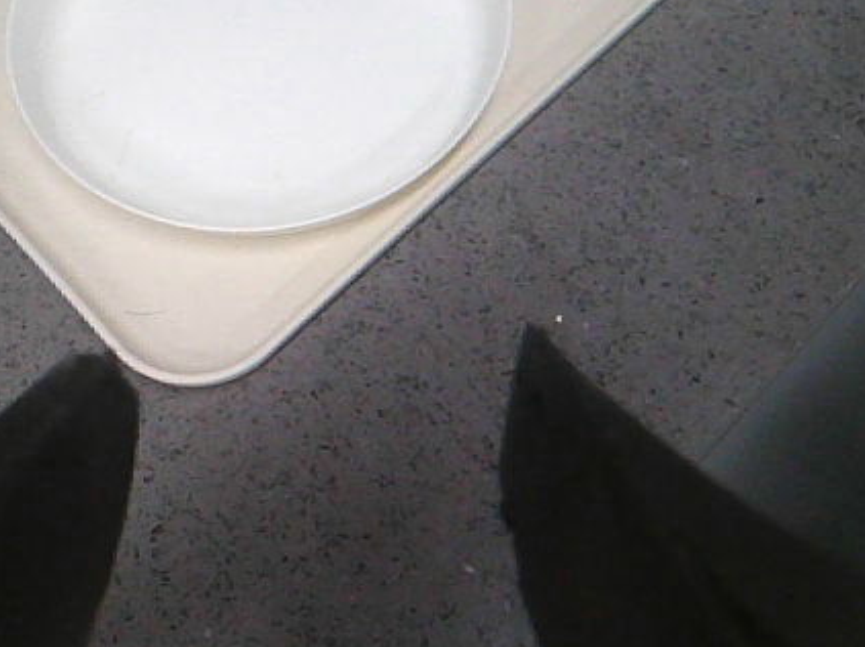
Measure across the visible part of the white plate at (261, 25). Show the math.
Actual span ≈ 18.3 cm
Opposite edges: (9, 29), (509, 29)
Span in the image = 509 - 9 = 500 px
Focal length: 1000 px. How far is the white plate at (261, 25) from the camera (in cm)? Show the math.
Distance from the camera = focal length · actual span / span in the image = 1000 · 18.3 / 500 = 36.6 cm
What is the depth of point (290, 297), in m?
0.333
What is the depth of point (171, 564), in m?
0.296
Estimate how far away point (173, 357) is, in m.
0.324
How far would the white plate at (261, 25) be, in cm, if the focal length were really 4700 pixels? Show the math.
Distance from the camera = focal length · actual span / span in the image = 4700 · 18.3 / 500 = 172.0 cm
